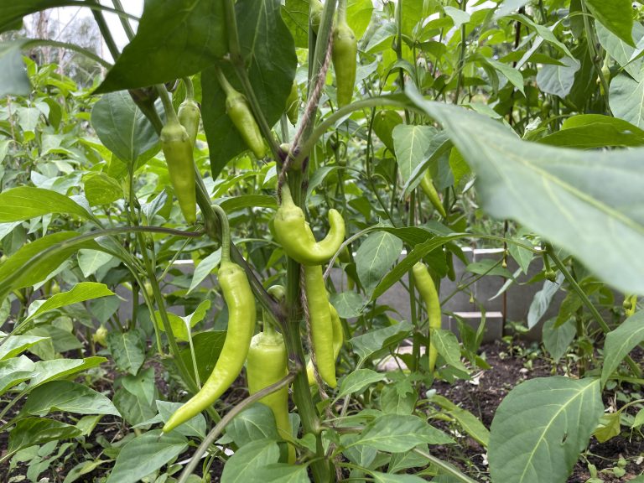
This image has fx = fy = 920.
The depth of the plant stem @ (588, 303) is 85 centimetres.
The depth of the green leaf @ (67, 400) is 88 centimetres.
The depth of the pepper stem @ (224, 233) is 65 centimetres.
